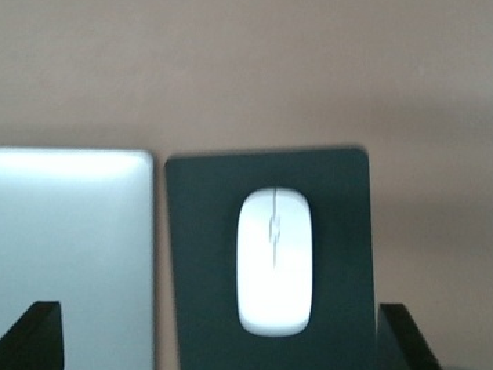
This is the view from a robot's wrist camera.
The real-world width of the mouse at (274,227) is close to 59 mm.
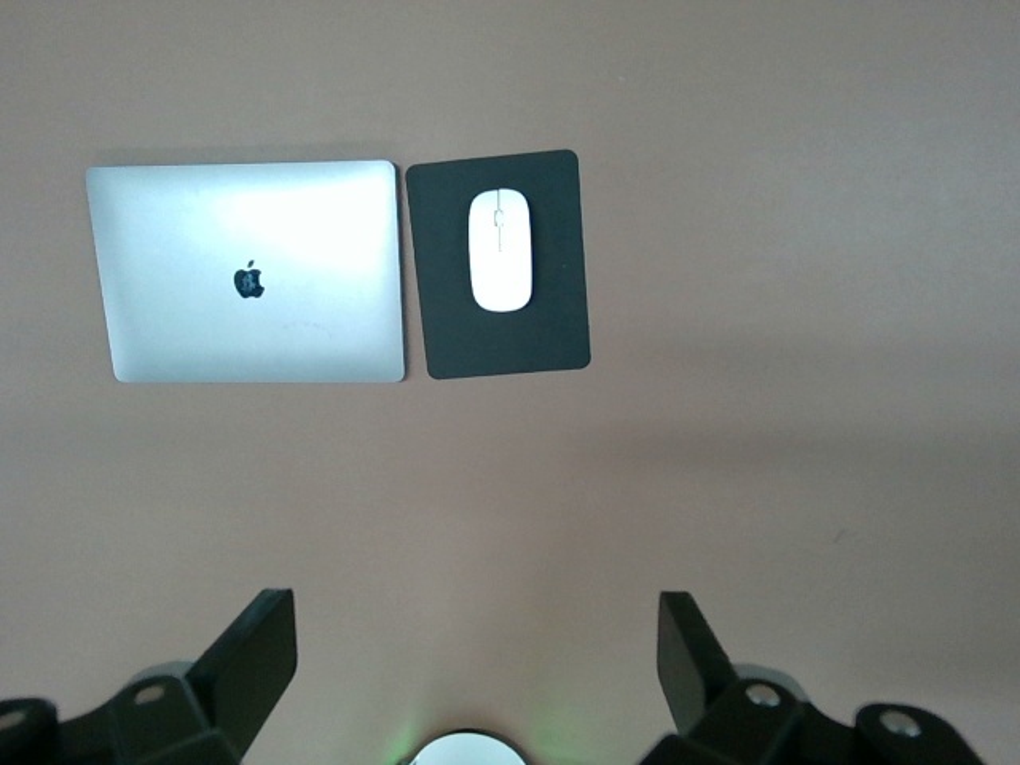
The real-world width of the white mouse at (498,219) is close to 59 mm.
